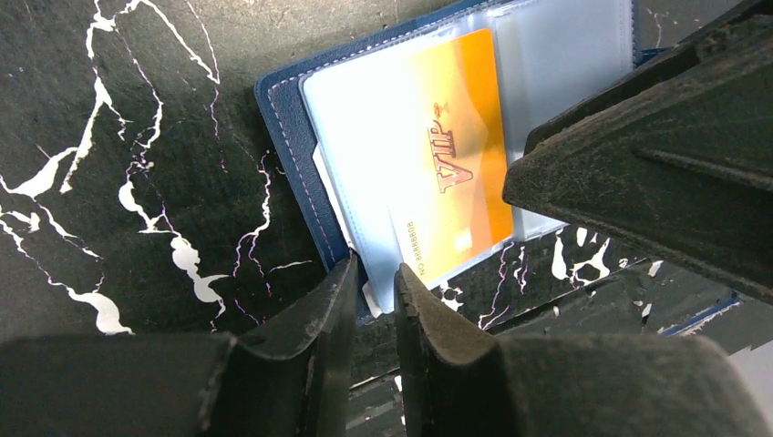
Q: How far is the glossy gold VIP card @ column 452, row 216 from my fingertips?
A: 38 mm.
